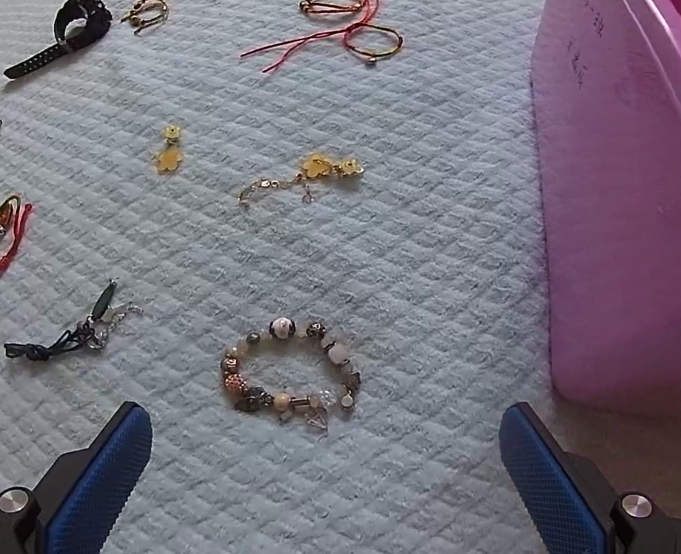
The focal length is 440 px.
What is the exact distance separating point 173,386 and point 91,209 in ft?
0.485

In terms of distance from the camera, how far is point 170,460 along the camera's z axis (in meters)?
0.219

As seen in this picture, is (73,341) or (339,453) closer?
(339,453)

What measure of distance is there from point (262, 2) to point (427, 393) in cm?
38.2

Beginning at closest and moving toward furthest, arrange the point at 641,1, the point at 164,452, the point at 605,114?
the point at 641,1, the point at 605,114, the point at 164,452

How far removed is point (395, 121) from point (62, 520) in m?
0.305

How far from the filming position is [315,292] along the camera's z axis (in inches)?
10.16

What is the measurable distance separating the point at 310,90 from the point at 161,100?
12.1 cm

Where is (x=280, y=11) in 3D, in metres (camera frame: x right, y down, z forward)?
(-0.054, -0.253, 0.364)

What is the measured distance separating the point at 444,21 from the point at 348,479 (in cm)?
38.3

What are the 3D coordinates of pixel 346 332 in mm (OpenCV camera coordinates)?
(3, 31, 249)

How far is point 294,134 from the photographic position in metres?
0.303

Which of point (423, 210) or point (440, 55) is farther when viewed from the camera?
point (440, 55)

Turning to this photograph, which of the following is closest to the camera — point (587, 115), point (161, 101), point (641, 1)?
point (641, 1)

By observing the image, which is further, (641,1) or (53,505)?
(641,1)

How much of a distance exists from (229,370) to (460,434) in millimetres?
133

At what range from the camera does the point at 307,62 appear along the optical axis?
0.332 m

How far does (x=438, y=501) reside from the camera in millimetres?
210

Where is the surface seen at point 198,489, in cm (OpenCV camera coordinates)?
(-7.7, 11.6, 21.4)

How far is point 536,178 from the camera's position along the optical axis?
0.949 feet

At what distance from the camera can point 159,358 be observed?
0.242m

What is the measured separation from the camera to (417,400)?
0.232 meters

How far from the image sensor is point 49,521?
0.204 ft
